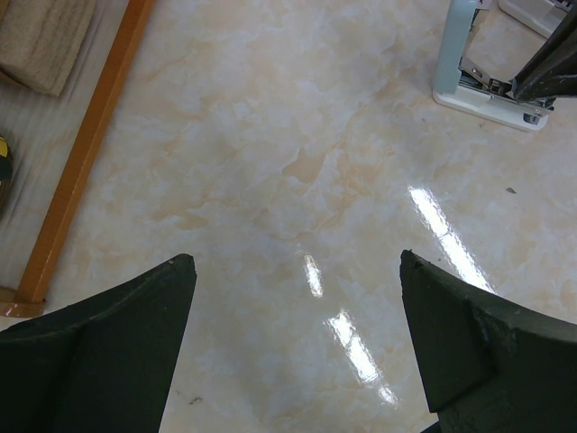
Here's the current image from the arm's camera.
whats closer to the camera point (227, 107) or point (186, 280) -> point (186, 280)
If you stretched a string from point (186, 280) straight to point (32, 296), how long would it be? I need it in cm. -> 22.4
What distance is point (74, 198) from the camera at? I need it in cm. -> 29.1
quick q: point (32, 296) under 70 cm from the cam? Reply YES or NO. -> YES
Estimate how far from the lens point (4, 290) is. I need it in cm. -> 29.4
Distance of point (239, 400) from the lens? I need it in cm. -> 29.1
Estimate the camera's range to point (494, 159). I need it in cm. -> 32.2
